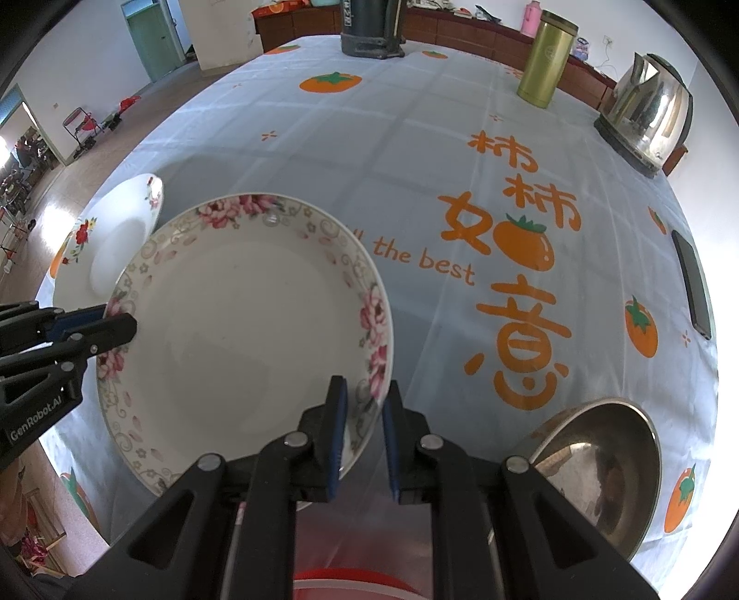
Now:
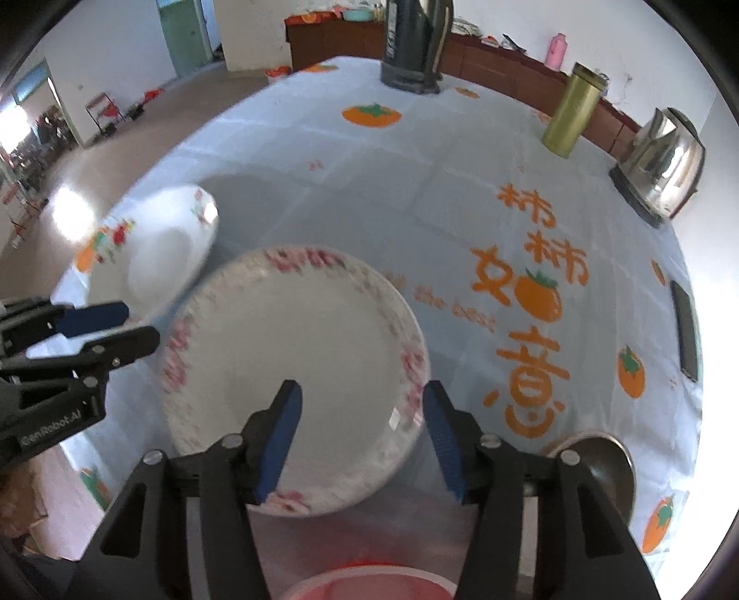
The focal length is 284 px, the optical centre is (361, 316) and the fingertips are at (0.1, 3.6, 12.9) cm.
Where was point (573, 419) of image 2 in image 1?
[579, 384]
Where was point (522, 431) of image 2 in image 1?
[516, 402]
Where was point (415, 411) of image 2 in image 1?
[377, 384]
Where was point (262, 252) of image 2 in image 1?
[193, 211]
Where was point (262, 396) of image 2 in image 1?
[205, 376]
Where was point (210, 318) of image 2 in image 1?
[145, 293]
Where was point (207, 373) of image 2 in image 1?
[143, 355]
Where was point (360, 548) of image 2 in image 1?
[331, 548]
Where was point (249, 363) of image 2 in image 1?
[188, 339]
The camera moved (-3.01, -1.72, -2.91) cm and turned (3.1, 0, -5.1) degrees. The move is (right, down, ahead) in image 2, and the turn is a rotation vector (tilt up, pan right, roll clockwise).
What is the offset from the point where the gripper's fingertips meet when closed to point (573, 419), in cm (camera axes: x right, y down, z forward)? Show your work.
Match in image 1: (579, 384)
Lens distortion: too large to triangulate
Depth by eye ≈ 17.7 cm
Right of the camera ≈ 17.8 cm
Down from the camera ≈ 8.7 cm
From the fingertips = (right, down, depth) − fingertips = (17.8, 8.7, 17.7) − (0.1, 3.6, 12.9) = (17.7, 5.1, 4.8) cm
Would closing now pinch that exact spot? no
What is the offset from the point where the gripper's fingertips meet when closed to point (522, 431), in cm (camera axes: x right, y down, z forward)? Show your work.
Match in image 1: (516, 402)
Lens distortion: too large to triangulate
Depth by eye ≈ 17.7 cm
Right of the camera ≈ 12.2 cm
Down from the camera ≈ 8.8 cm
From the fingertips = (right, down, depth) − fingertips = (12.2, 8.8, 17.7) − (0.1, 3.6, 12.9) = (12.1, 5.2, 4.8) cm
Would closing now pinch that exact spot? no
